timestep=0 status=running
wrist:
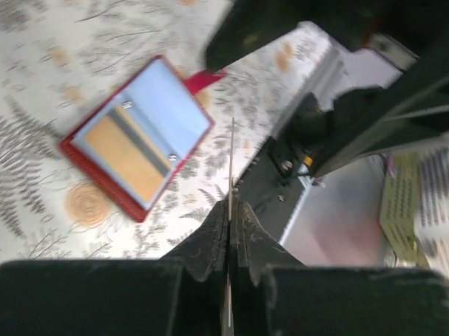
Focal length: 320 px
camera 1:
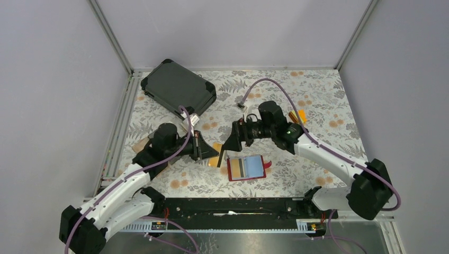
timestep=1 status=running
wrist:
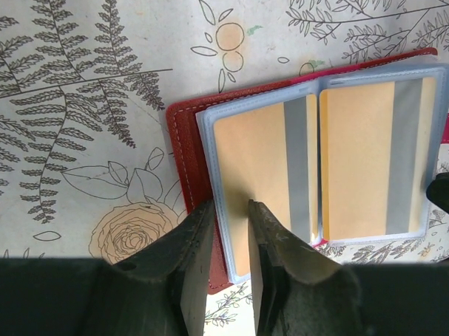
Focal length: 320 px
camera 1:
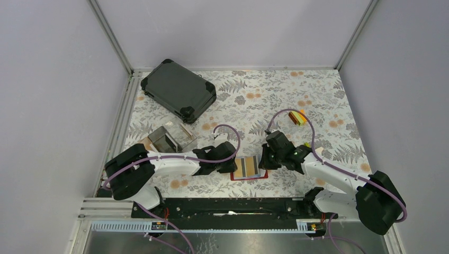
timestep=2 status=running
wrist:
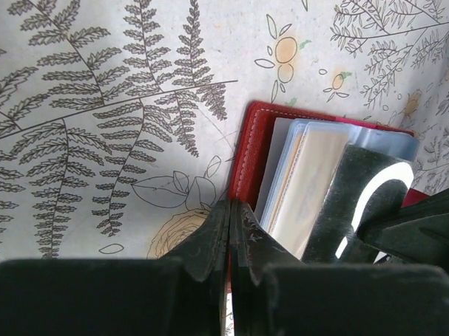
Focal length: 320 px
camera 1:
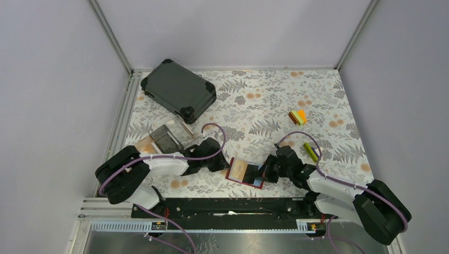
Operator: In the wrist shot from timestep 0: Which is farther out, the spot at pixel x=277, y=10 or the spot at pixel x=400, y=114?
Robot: The spot at pixel x=277, y=10.
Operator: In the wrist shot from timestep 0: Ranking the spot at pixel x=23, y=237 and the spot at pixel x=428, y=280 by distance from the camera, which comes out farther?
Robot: The spot at pixel x=23, y=237.
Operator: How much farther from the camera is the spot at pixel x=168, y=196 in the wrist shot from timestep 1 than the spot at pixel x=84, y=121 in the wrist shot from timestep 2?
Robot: 4.2 cm.
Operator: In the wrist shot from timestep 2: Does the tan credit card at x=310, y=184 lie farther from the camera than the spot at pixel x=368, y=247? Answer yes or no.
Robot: No.
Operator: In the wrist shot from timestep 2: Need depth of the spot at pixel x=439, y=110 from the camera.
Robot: 24.7 cm.
